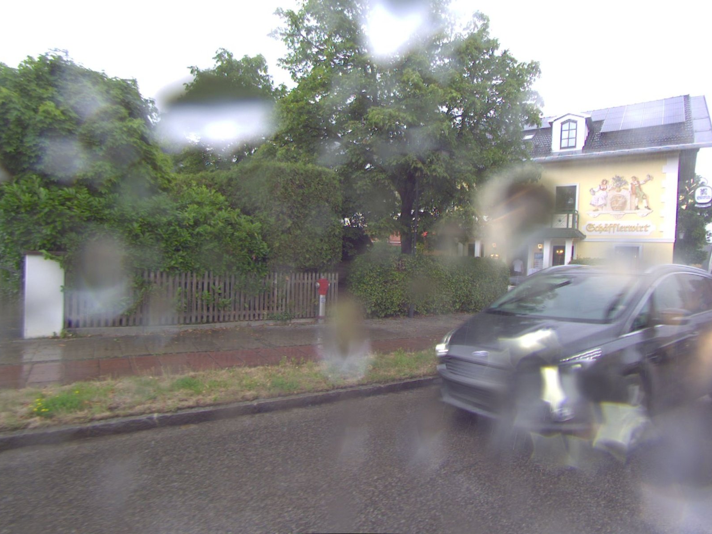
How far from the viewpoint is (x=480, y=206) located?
13.4m

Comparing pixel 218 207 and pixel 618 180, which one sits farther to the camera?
pixel 618 180

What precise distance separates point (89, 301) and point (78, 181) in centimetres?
192

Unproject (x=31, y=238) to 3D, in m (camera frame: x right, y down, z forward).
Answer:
(-5.14, -0.43, 6.90)

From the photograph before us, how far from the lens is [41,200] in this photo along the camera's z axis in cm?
681

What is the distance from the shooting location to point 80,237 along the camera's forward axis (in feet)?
23.5

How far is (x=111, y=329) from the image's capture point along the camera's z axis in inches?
295

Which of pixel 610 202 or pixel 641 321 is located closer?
pixel 641 321

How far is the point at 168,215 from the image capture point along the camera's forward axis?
26.1 feet

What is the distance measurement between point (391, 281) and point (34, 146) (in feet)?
25.0

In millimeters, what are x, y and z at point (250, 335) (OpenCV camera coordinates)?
(-1960, 1223, 8097)

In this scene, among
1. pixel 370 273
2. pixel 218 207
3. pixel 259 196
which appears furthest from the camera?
pixel 370 273

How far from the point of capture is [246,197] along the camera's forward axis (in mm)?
9572

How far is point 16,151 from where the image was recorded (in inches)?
267

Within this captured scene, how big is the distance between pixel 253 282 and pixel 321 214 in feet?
6.83

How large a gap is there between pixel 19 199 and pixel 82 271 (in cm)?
135

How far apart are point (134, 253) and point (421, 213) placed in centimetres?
807

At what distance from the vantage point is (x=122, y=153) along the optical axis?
25.6 ft

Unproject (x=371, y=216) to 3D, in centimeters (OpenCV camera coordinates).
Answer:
(39, -120, 1081)

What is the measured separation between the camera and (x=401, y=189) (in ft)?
43.5

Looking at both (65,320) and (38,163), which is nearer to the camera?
(38,163)

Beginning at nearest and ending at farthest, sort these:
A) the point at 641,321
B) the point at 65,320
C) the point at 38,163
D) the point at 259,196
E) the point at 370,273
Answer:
1. the point at 641,321
2. the point at 38,163
3. the point at 65,320
4. the point at 259,196
5. the point at 370,273

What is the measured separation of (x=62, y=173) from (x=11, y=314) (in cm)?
228
